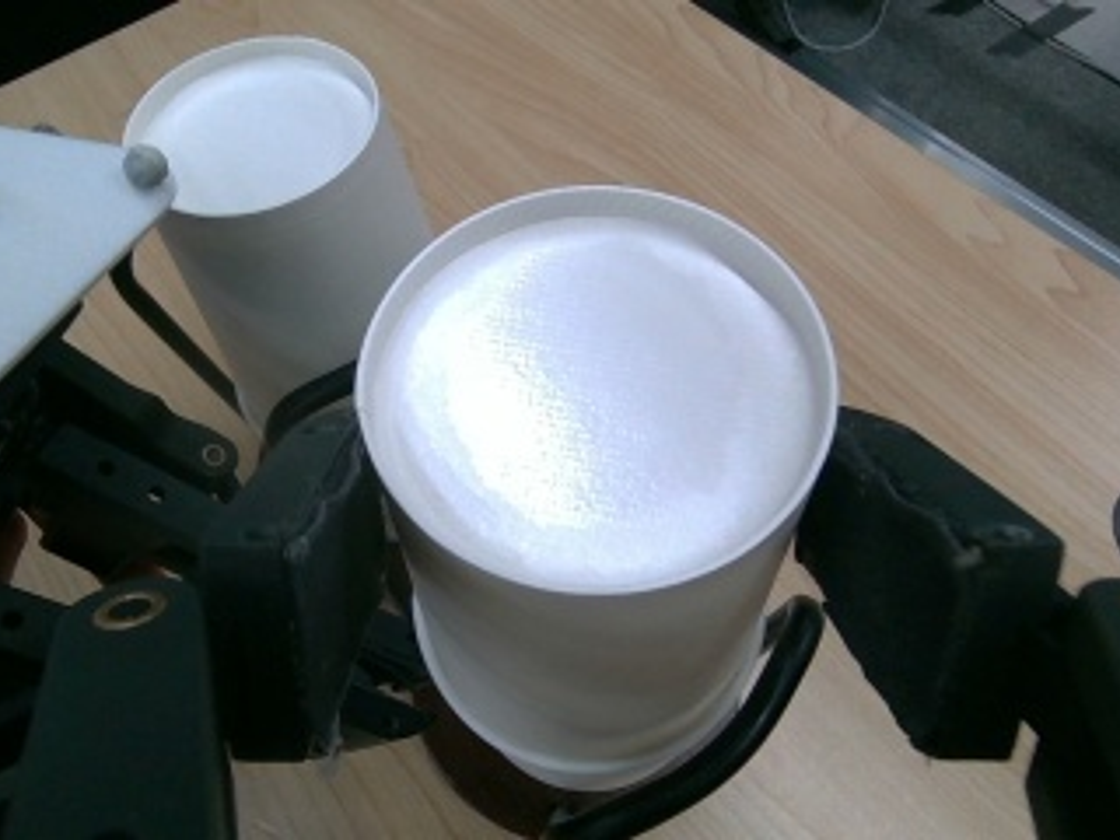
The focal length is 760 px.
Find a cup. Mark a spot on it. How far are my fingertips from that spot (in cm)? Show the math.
Where the fingertips would meet: at (590, 463), depth ≈ 11.2 cm
Cup: at (292, 229), depth ≈ 15.4 cm
Forward = object depth - fingertip depth = 15.4 - 11.2 = 4.2 cm
Right of the fingertips ≈ -5.7 cm
Down from the fingertips ≈ -4.5 cm
Total distance = √(forward² + right² + down²) = √(4.2² + (-5.7)² + (-4.5)²) = 8.4 cm
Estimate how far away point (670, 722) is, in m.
0.110
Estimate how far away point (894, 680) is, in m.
0.080
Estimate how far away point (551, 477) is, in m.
0.085
